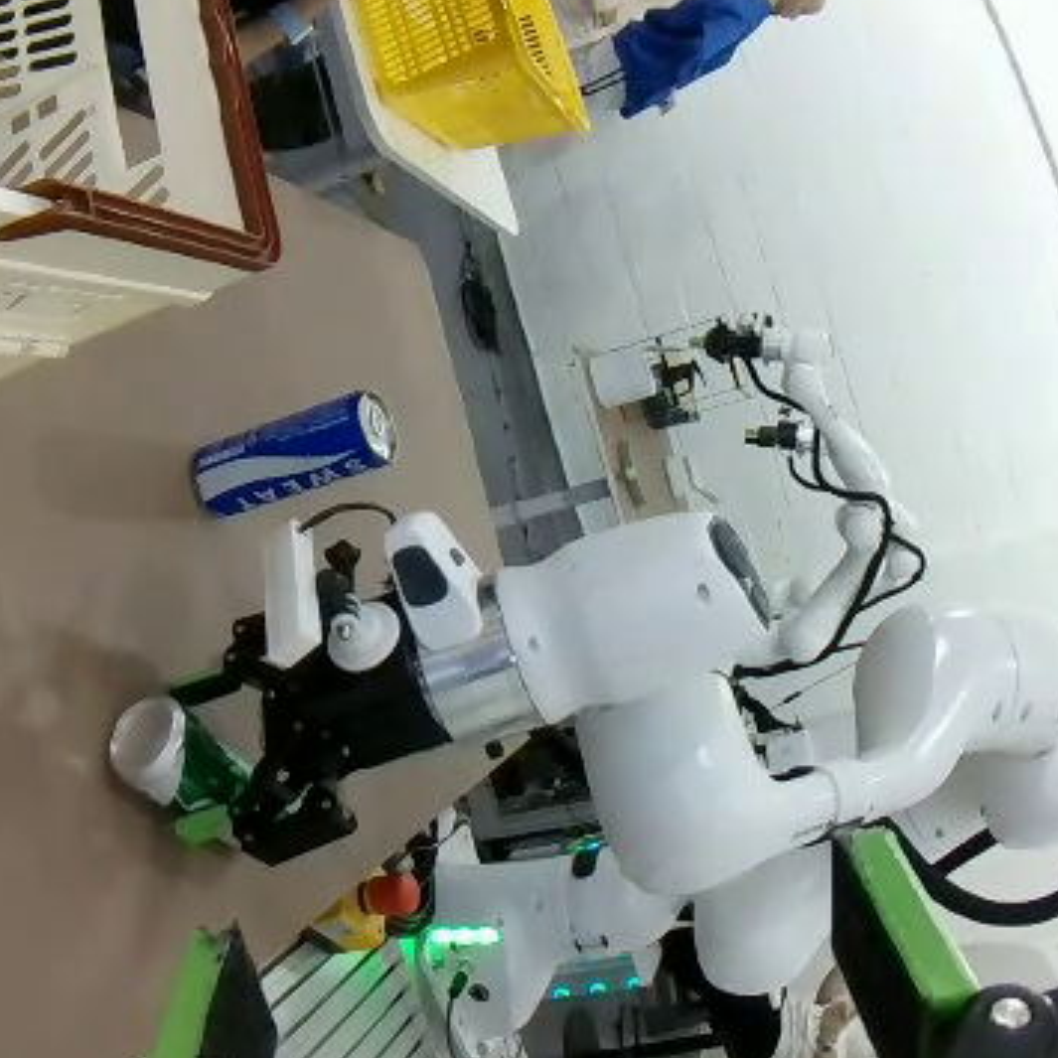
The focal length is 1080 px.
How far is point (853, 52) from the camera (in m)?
3.882
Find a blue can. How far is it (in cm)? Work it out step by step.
Location: (299, 448)
Opposite edges: (195, 488), (387, 424)
Size in pixels = √((387 - 195)² + (488 - 424)²) = 202 px
True size ≈ 13.8 cm
Distance from the camera = focal length × true size / size in pixels = 1080 × 13.8 / 202 = 73.8 cm
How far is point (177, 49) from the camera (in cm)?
44.7
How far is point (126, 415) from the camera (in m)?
0.663
